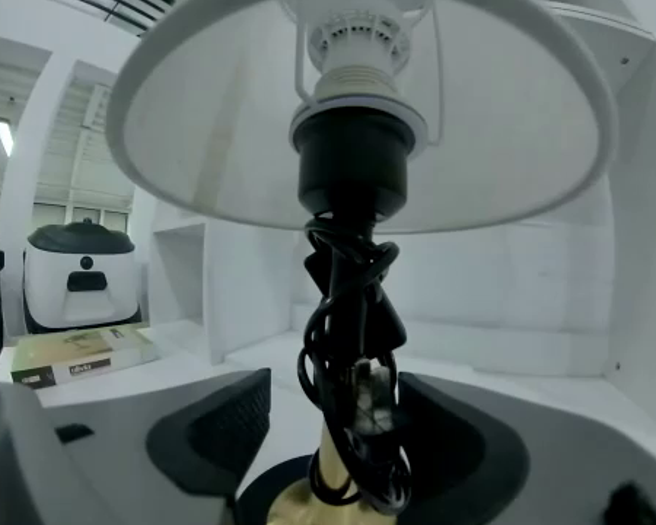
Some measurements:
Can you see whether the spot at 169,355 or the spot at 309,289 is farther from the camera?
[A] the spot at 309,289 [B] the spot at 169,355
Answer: A
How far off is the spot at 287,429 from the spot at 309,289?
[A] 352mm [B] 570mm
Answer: A
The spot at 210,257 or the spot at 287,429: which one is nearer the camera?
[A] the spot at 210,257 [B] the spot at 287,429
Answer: B
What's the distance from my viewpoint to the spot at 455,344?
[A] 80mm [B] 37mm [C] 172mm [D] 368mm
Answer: D
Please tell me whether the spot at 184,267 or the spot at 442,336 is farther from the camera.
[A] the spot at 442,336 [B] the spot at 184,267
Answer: B
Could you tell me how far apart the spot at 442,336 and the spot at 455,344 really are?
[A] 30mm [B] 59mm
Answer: A
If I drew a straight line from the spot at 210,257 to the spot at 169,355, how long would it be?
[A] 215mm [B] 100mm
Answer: A
